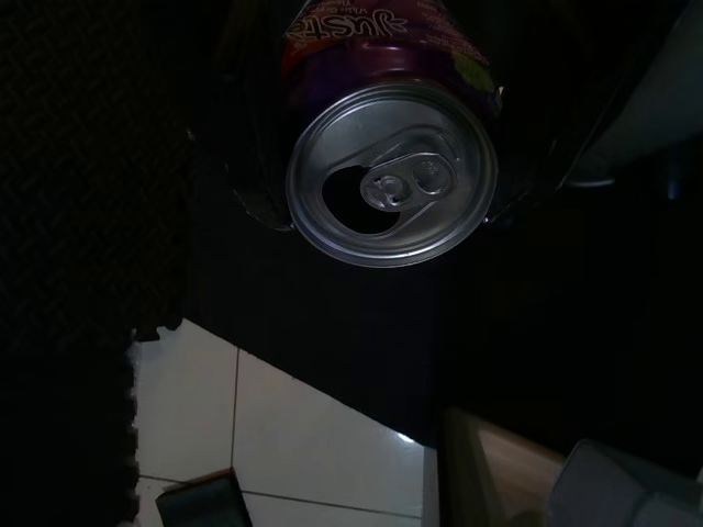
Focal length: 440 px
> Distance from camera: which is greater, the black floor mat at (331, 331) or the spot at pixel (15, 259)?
The black floor mat at (331, 331)
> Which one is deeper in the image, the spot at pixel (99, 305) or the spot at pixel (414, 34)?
The spot at pixel (99, 305)
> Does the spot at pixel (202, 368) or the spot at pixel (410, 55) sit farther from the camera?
The spot at pixel (202, 368)
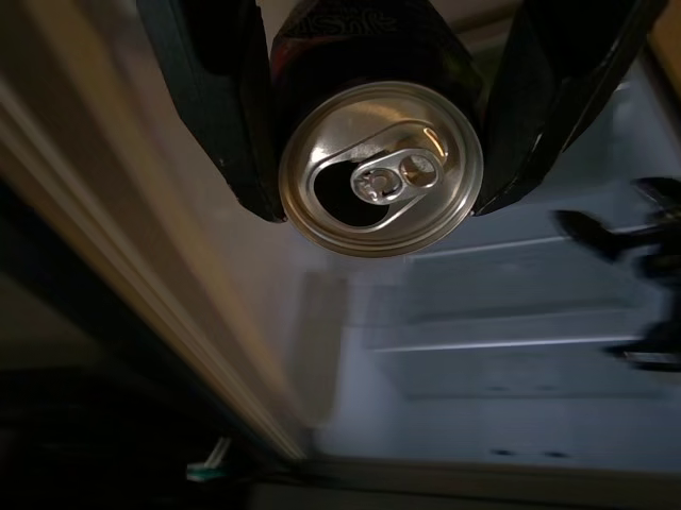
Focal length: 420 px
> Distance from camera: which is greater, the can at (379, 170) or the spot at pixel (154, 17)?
The can at (379, 170)
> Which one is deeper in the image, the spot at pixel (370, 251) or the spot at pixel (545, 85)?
The spot at pixel (370, 251)
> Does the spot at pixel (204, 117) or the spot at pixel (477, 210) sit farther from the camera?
The spot at pixel (477, 210)
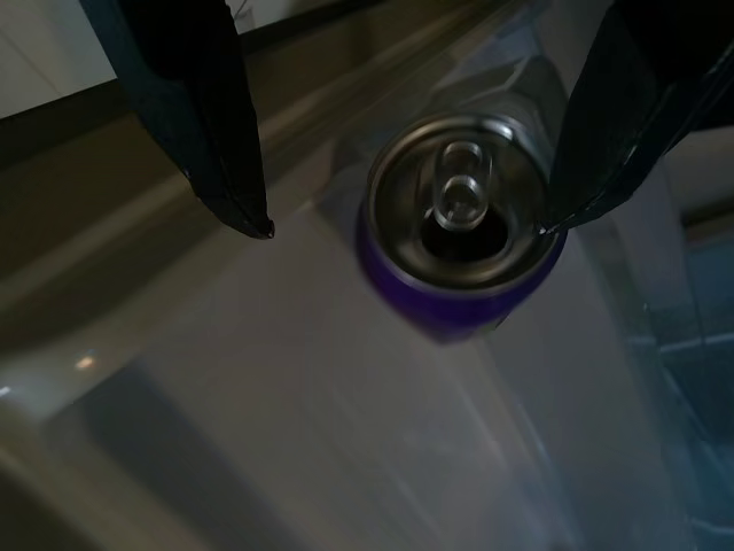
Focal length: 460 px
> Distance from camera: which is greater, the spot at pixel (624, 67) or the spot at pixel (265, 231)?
The spot at pixel (265, 231)
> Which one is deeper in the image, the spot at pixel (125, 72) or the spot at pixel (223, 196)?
The spot at pixel (223, 196)
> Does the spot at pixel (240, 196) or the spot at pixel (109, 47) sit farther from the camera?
The spot at pixel (240, 196)
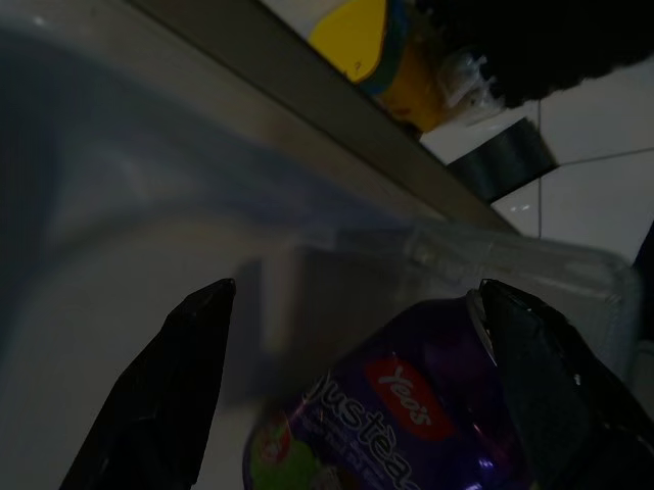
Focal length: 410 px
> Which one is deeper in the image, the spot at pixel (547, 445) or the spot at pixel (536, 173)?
The spot at pixel (536, 173)
